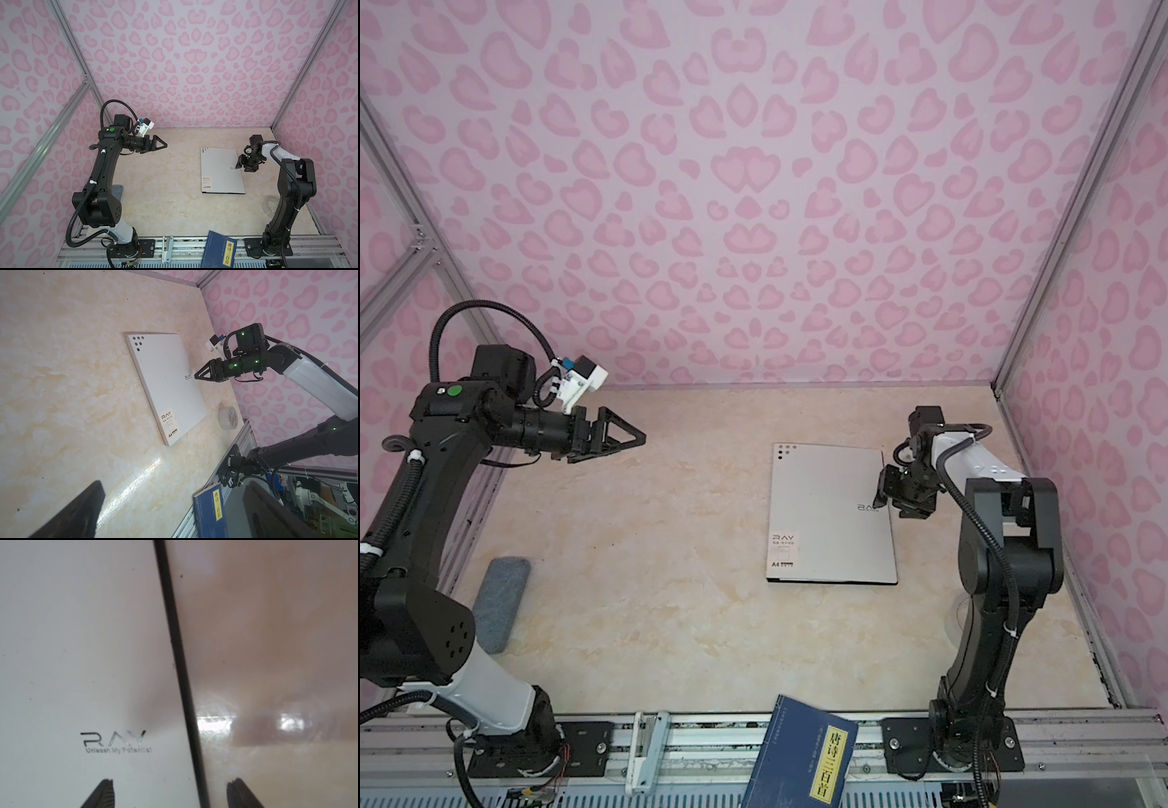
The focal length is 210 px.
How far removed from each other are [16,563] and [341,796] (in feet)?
0.627

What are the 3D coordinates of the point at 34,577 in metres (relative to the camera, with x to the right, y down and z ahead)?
(-0.071, -0.045, 0.100)

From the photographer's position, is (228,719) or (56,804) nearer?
(228,719)

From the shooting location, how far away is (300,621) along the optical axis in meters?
0.082

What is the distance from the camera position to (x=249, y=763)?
0.368ft

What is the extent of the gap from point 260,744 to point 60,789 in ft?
0.494

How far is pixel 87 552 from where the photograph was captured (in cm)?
9.0

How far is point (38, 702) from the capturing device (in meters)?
0.128

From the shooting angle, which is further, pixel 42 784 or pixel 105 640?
pixel 42 784

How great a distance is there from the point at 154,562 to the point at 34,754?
0.494 feet

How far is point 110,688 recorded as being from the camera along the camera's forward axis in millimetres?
115

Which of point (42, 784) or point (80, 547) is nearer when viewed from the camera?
point (80, 547)

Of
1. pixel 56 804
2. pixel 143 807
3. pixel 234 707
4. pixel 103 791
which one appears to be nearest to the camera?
pixel 103 791

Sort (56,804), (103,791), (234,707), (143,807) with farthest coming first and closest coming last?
1. (56,804)
2. (143,807)
3. (234,707)
4. (103,791)

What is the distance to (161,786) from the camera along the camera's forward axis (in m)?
0.134

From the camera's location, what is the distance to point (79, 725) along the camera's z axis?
129 millimetres

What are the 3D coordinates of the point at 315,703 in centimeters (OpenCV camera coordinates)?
(5.8, 1.2, 9.3)

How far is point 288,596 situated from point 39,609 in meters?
0.116

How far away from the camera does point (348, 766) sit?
0.099 meters

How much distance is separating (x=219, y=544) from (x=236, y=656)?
42 mm

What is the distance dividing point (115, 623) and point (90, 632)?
15 millimetres

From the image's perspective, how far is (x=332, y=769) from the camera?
0.102m

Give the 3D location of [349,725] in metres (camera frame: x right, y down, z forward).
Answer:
(0.072, 0.020, 0.093)
